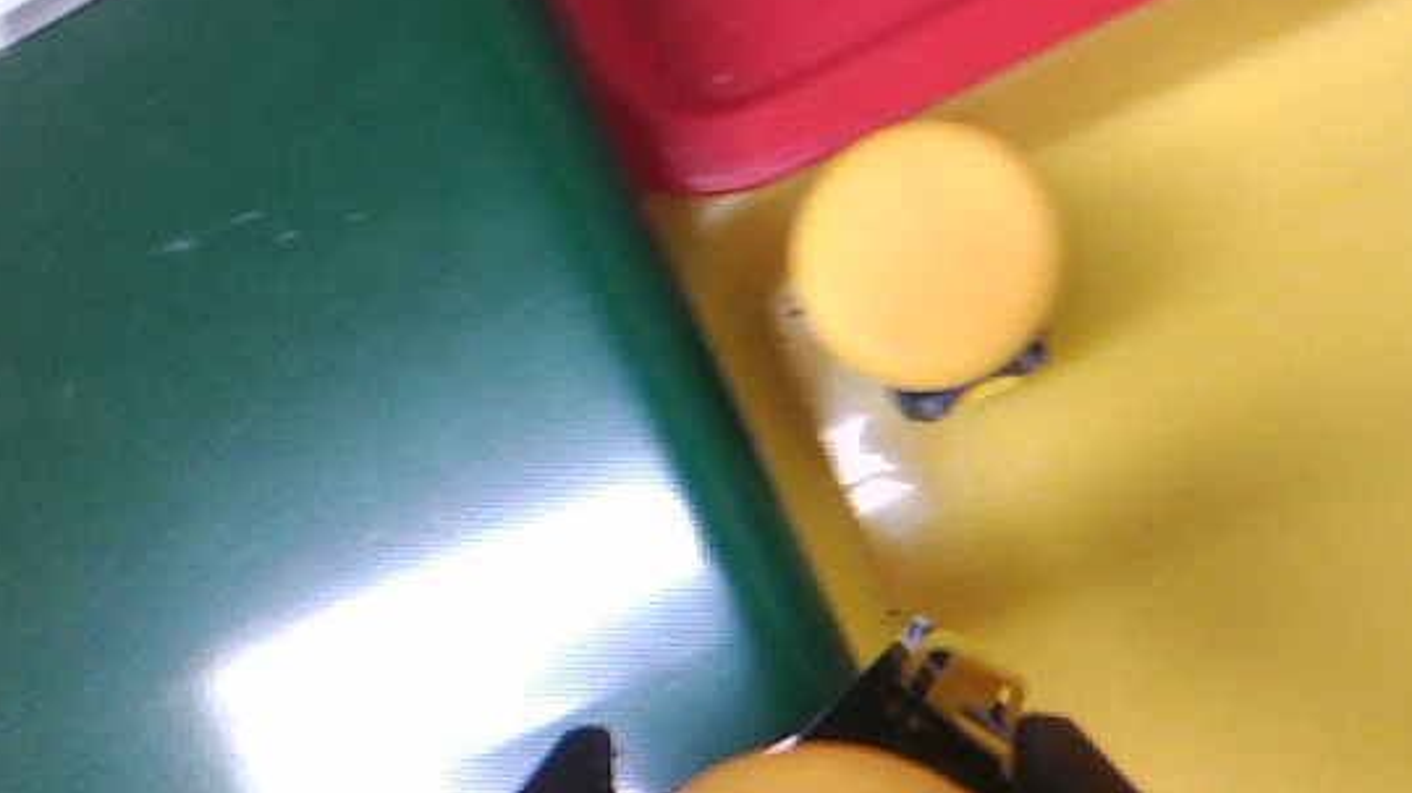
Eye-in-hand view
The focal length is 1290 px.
Query: Quick check: width of the yellow button near 926,247?
1: 0.260m 2: 0.038m 3: 0.073m 4: 0.137m
Result: 2
